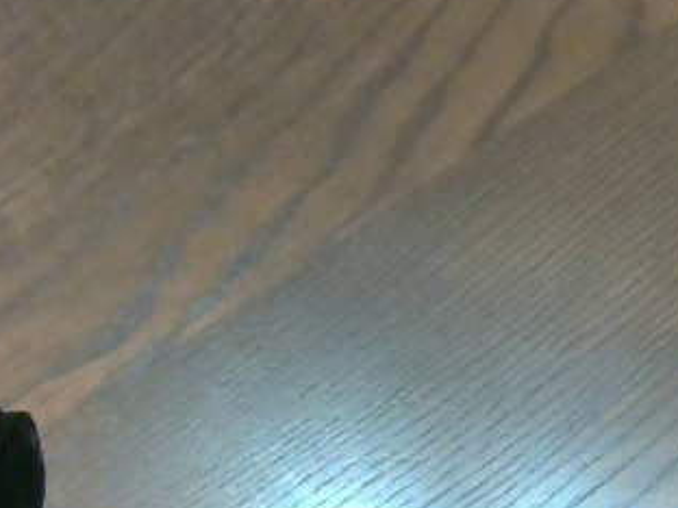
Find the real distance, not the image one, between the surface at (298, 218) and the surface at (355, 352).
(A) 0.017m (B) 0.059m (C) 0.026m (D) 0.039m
(B)
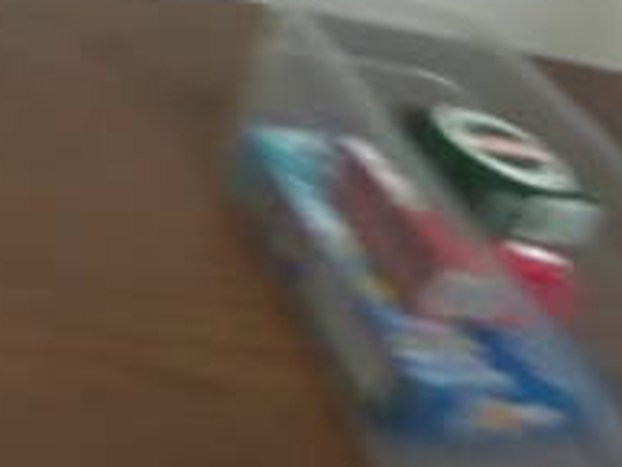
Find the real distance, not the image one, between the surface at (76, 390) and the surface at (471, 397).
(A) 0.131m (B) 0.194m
(A)
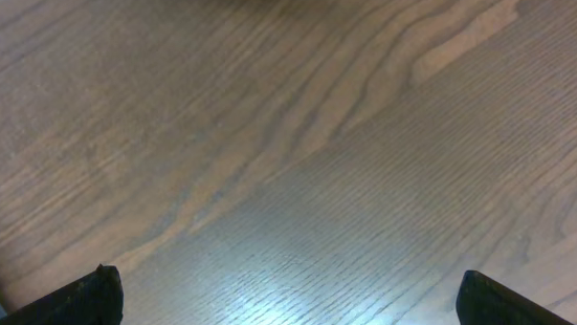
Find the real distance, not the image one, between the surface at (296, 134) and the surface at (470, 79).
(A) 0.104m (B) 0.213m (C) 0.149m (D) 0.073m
(C)
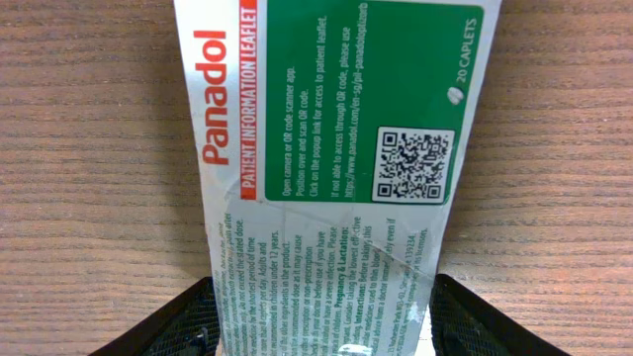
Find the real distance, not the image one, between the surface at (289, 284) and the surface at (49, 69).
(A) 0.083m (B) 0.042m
(A)
